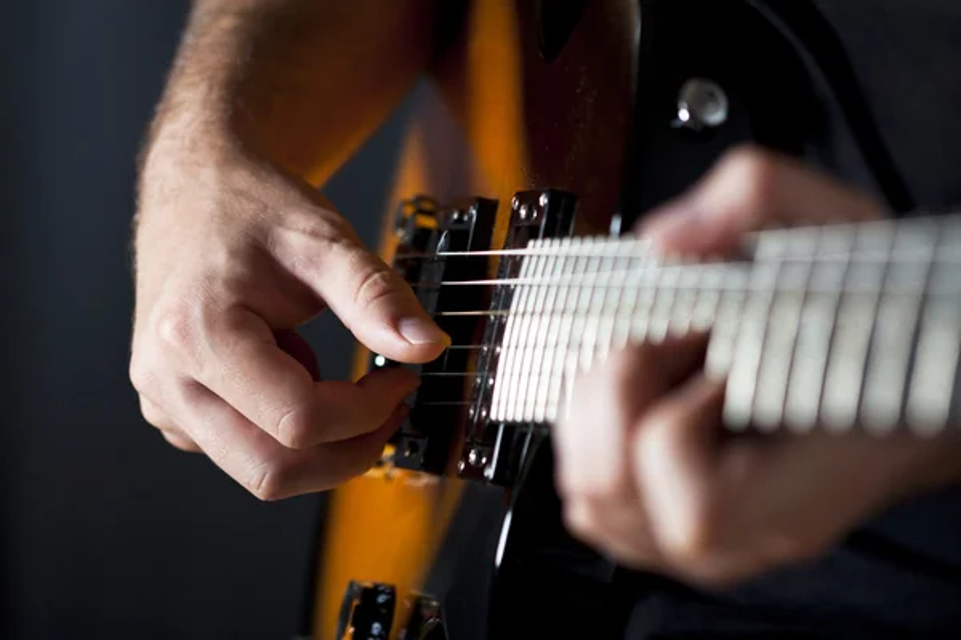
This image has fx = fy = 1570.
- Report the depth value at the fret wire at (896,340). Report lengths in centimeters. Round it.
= 39
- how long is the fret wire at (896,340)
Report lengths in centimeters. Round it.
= 5
